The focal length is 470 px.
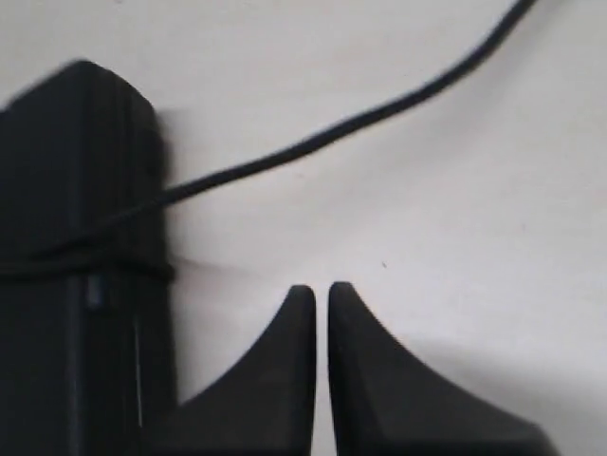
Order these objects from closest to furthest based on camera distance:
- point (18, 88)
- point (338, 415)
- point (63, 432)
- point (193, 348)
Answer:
point (338, 415), point (63, 432), point (193, 348), point (18, 88)

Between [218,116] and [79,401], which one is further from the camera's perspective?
[218,116]

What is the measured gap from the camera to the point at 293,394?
0.067 metres

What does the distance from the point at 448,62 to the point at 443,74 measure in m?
0.018

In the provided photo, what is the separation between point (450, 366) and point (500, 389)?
0.058 ft

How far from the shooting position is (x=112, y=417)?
0.184 meters

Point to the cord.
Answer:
[380,116]

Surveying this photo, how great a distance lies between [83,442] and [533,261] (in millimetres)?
178

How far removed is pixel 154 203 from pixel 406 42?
0.143 m

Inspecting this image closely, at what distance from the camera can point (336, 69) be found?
245 millimetres

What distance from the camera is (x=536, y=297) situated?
170 mm

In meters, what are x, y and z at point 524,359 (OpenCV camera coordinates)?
(0.078, 0.053, 0.165)

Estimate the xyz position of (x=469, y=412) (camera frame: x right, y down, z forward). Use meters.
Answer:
(0.021, 0.026, 0.060)

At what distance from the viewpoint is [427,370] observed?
75 mm

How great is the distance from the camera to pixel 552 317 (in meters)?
0.166

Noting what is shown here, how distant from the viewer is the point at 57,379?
0.184 meters

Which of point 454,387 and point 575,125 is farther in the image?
point 575,125

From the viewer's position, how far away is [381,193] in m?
0.209
